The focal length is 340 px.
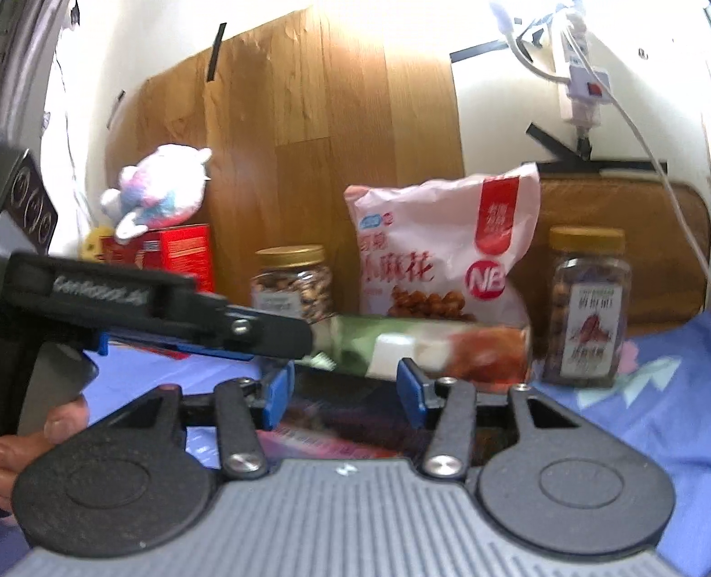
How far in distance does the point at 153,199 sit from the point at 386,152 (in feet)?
1.066

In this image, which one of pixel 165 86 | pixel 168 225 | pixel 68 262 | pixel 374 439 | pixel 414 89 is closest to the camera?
pixel 68 262

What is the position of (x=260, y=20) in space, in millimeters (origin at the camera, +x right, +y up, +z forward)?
(-155, 451, 417)

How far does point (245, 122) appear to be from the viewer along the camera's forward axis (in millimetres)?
466

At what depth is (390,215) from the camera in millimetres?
371

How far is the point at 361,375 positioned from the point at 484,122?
13.67 inches

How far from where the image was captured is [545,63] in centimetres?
31.4

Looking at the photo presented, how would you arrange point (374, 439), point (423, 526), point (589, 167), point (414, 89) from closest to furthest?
point (423, 526)
point (374, 439)
point (589, 167)
point (414, 89)

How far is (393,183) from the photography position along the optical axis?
41.8 cm

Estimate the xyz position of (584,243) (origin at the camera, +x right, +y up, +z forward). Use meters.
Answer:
(0.222, 0.043, 0.270)

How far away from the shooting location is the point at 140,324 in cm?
8.7

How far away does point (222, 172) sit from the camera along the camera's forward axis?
50.2cm

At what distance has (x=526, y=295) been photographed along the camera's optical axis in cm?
34.9

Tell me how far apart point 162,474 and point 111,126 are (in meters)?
0.866

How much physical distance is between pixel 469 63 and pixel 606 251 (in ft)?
0.949

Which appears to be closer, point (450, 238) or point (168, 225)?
point (450, 238)

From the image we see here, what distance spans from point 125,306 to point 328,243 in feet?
1.275

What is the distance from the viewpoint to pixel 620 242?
254 mm

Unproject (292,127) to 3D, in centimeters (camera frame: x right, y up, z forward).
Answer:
(-9.0, 23.3, 44.1)

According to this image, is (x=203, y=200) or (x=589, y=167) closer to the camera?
(x=589, y=167)

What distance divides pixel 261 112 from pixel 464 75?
0.984ft

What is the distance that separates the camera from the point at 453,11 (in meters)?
0.334

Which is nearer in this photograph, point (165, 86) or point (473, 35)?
point (473, 35)
